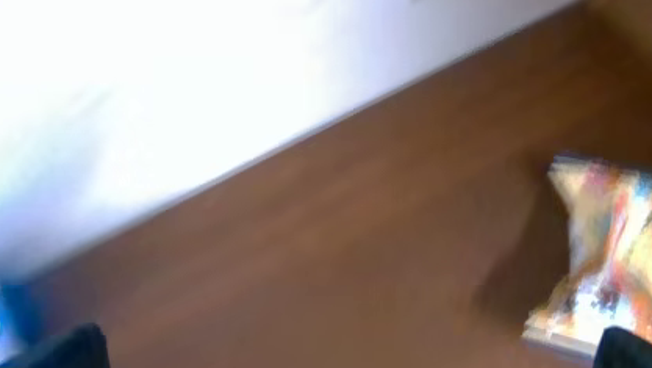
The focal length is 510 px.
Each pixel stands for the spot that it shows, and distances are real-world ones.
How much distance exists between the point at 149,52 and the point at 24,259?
321 millimetres

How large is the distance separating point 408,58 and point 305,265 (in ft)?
0.90

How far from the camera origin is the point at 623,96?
0.57 metres

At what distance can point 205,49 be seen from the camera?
481mm

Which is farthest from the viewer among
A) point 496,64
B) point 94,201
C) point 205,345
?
point 496,64

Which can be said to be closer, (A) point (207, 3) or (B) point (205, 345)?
(A) point (207, 3)

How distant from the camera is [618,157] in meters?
0.54

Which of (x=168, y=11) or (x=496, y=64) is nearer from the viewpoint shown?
(x=168, y=11)

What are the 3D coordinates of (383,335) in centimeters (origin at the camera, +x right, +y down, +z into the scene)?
(5.8, 15.1, 50.9)

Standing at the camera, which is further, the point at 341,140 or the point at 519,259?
the point at 341,140

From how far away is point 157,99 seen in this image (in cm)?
50.6

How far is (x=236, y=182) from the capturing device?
632mm

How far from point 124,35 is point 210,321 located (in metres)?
0.30

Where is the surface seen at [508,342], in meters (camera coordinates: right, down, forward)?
(0.175, 0.150, 0.480)

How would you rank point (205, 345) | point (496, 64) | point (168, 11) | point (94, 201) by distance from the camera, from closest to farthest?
point (168, 11) → point (205, 345) → point (94, 201) → point (496, 64)

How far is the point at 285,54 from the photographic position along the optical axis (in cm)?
52.5

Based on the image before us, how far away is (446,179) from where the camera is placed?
0.57 m

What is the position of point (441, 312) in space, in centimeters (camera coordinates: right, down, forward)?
(11.6, 12.7, 50.6)

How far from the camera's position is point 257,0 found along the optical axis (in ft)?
1.51

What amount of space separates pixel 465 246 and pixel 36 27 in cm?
43.7

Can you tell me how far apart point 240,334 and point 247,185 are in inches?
6.95

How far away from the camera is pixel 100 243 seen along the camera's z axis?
0.64 metres

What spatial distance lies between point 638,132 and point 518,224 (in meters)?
0.18
